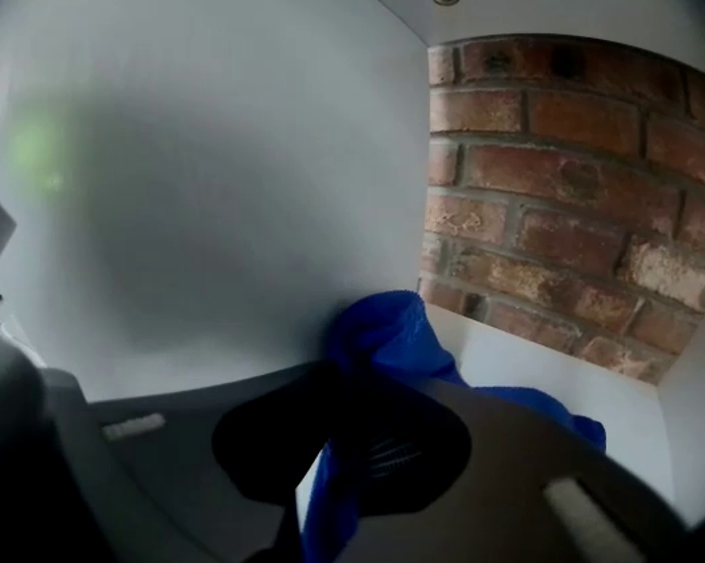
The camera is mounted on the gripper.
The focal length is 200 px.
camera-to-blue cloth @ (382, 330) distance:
0.110 metres
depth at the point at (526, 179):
0.150 metres
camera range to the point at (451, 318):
0.173 metres
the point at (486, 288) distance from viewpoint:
0.227 metres
